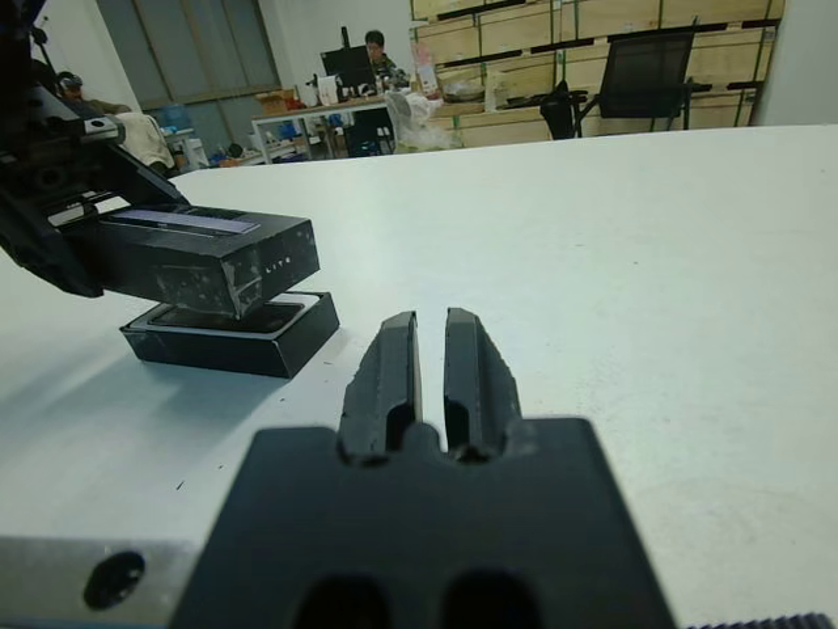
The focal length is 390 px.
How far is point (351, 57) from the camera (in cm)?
358.0
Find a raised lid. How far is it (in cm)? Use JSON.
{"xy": [211, 258], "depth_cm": 15.6}
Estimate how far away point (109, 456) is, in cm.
16.0
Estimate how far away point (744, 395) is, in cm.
14.3
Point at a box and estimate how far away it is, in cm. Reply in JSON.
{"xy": [263, 350], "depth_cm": 18.3}
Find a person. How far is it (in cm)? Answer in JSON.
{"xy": [379, 53], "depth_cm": 347.3}
